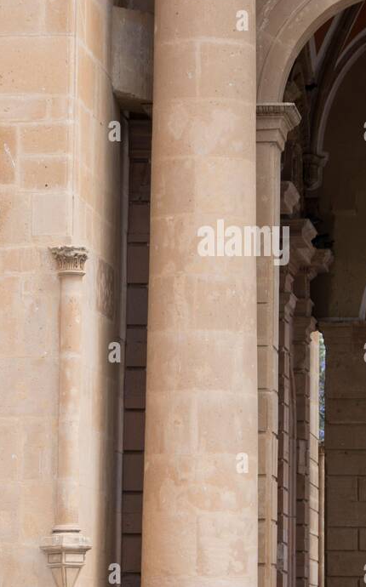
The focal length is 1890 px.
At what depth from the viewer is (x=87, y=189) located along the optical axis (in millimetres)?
15740

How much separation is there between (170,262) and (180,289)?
254mm

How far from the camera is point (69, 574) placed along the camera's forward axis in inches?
583

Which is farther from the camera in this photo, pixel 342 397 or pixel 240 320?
pixel 342 397

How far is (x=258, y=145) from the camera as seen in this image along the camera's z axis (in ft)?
55.3

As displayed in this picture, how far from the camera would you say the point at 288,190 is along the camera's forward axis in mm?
21373

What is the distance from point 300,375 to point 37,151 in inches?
425

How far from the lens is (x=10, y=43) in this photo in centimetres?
1560

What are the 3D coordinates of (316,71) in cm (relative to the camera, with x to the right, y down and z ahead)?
(181, -302, 2555)

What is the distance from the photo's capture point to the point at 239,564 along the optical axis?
15397 millimetres

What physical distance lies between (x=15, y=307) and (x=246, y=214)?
215cm

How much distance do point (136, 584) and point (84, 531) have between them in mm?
1468

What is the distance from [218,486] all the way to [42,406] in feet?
5.25

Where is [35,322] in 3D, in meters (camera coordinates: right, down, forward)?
(-1.19, 0.24, 15.24)

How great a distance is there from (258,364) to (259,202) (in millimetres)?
1441

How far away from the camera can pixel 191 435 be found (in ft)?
51.0

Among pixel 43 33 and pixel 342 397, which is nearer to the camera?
pixel 43 33

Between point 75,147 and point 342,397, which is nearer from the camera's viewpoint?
point 75,147

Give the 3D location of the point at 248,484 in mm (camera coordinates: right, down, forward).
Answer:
(546, 1580, 15617)

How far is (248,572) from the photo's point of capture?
15458mm

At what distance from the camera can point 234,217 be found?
1590 centimetres
